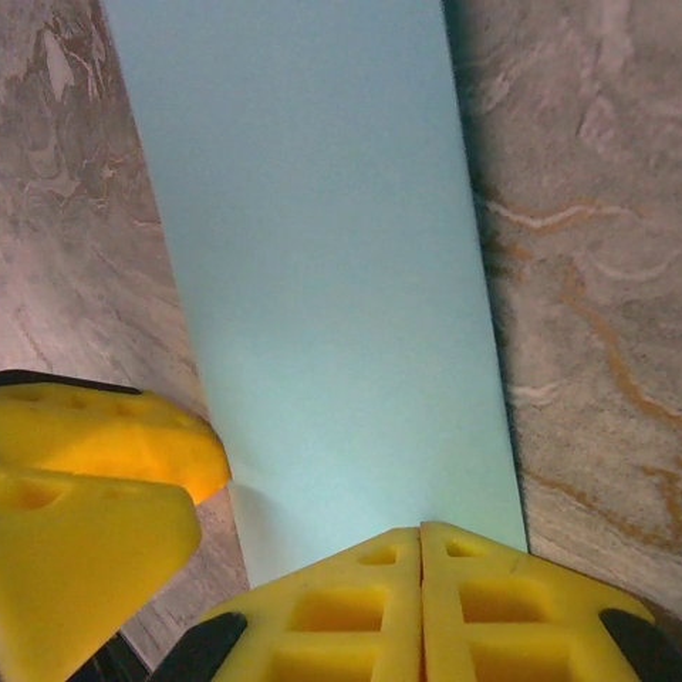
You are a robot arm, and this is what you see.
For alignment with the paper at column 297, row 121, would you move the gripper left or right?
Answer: left
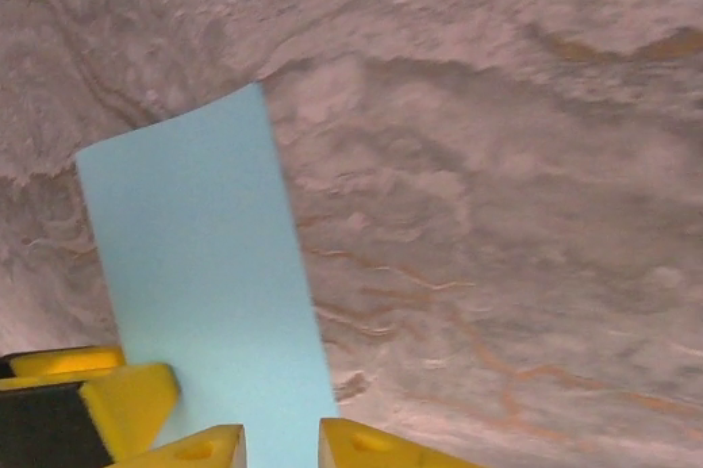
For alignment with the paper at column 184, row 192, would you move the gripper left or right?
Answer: left
